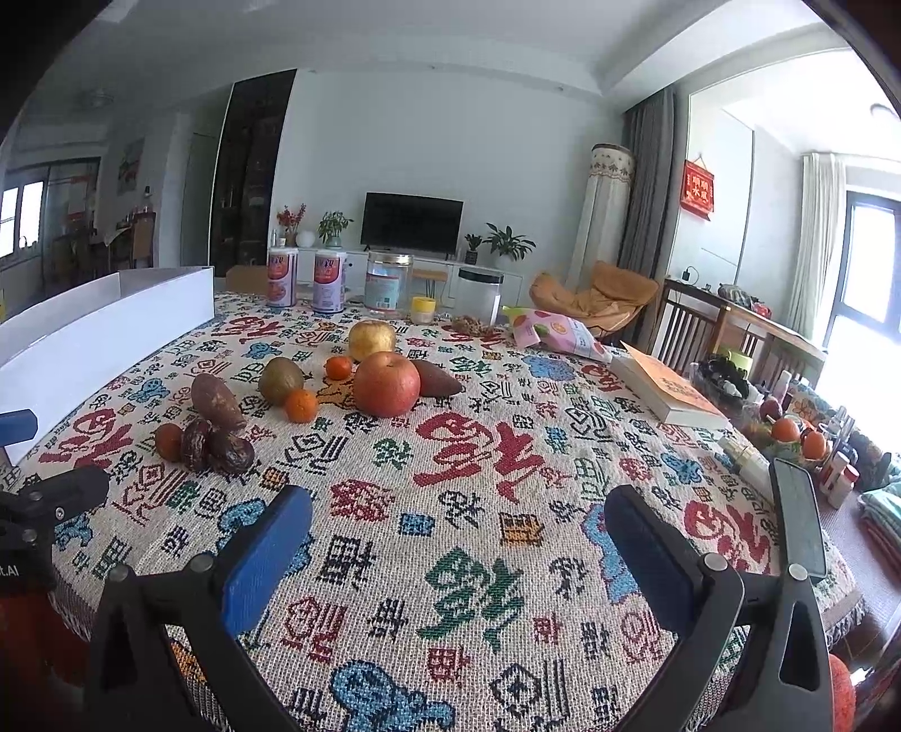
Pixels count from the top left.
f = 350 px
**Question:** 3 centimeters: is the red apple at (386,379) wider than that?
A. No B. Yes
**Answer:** B

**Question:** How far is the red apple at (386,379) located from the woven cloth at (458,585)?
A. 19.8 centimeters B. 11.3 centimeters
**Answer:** A

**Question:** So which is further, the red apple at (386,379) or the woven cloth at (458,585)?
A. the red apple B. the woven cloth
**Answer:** A

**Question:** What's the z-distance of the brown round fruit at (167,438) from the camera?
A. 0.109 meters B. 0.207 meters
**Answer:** B

